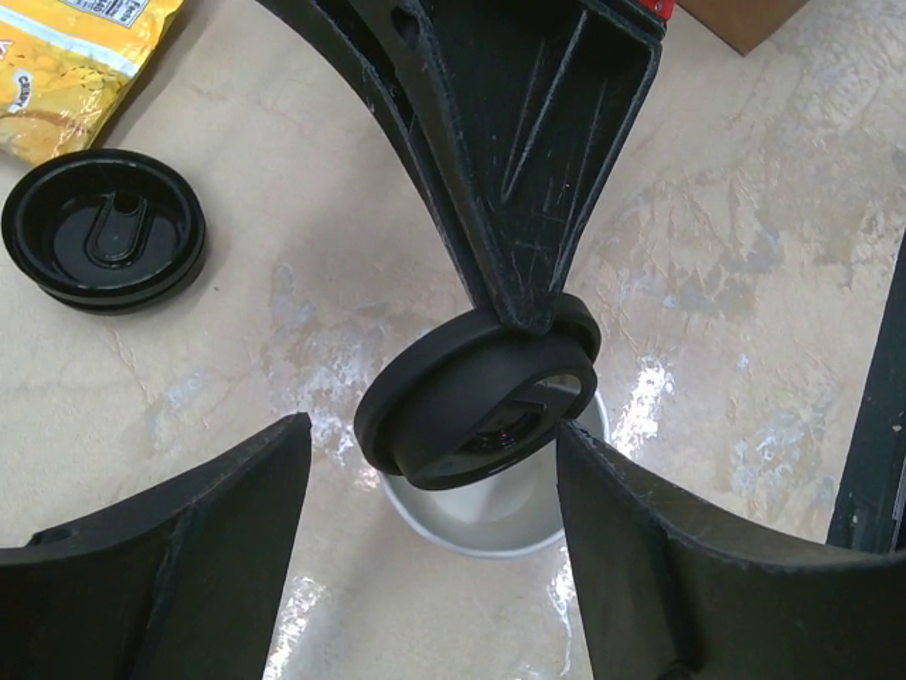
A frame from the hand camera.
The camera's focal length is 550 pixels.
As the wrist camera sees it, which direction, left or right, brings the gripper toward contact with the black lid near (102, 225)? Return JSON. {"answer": "left"}
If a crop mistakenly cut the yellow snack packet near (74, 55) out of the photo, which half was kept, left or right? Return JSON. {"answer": "right"}
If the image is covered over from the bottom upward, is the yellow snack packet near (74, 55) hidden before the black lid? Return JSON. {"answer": "no"}
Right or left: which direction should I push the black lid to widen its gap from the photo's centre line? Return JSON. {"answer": "left"}
